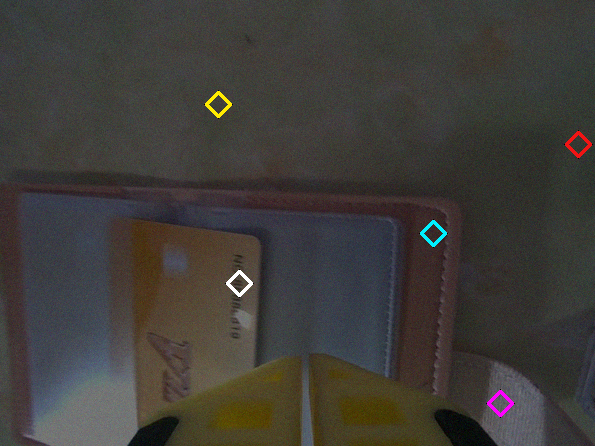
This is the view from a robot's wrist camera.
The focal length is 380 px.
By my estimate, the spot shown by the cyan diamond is 101 millimetres from the camera.
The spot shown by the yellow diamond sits 116 millimetres from the camera.
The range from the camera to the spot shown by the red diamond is 90 millimetres.
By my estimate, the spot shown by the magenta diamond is 101 millimetres from the camera.
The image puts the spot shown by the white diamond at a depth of 115 millimetres.
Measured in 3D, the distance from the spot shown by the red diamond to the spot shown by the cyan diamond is 40 millimetres.
